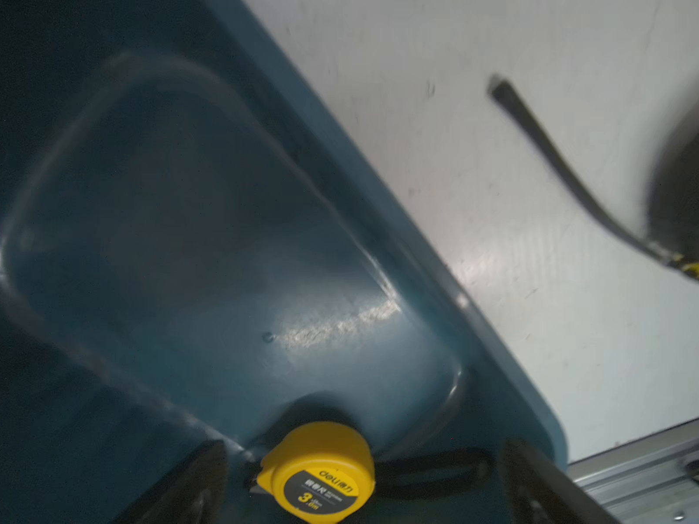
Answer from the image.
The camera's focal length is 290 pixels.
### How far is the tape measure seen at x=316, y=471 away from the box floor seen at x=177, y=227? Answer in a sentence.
The actual distance between the tape measure seen at x=316, y=471 and the box floor seen at x=177, y=227 is close to 13.1 centimeters.

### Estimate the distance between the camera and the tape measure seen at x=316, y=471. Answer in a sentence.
The z-distance from the camera to the tape measure seen at x=316, y=471 is 14.6 centimeters.

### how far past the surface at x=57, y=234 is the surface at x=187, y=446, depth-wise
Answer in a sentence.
The camera's distance to the surface at x=187, y=446 is greater than its distance to the surface at x=57, y=234 by 2.6 centimeters.

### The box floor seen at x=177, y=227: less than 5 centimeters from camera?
No.

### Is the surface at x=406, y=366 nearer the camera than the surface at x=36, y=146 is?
No.

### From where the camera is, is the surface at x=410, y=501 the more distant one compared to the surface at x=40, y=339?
Yes.

